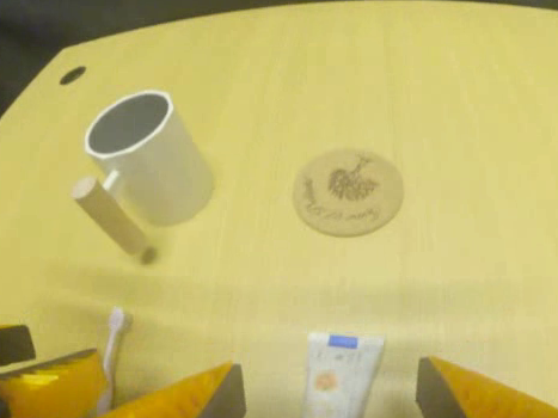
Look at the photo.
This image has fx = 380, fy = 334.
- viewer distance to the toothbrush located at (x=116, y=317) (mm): 258
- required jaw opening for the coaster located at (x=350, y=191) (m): 0.095
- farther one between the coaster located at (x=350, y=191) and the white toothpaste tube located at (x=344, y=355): coaster
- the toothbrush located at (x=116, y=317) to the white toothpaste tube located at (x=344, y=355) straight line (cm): 18.1
